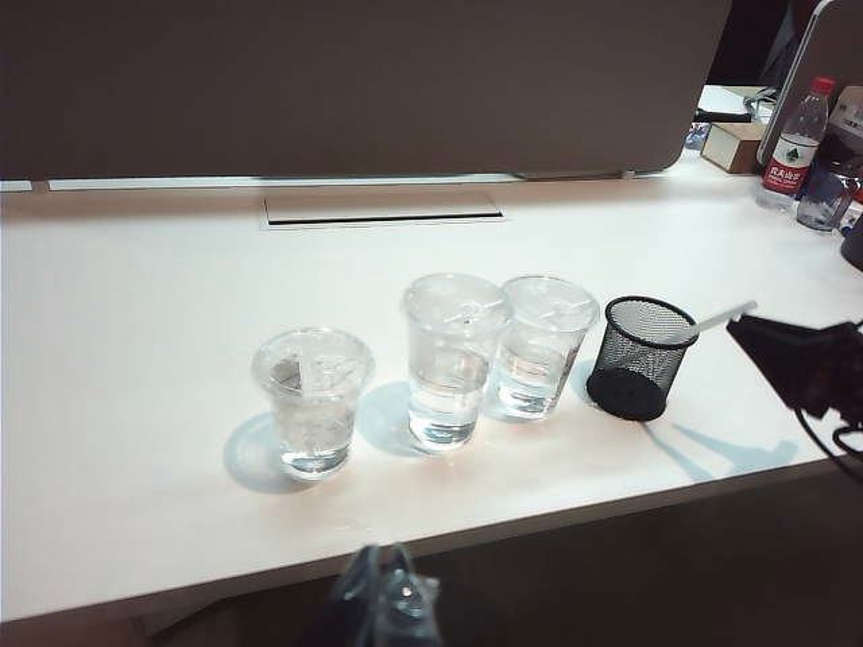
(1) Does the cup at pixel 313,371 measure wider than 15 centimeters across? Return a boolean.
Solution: False
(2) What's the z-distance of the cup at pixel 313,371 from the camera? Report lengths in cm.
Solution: 51.1 centimeters
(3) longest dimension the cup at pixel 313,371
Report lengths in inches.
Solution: 4.9 inches
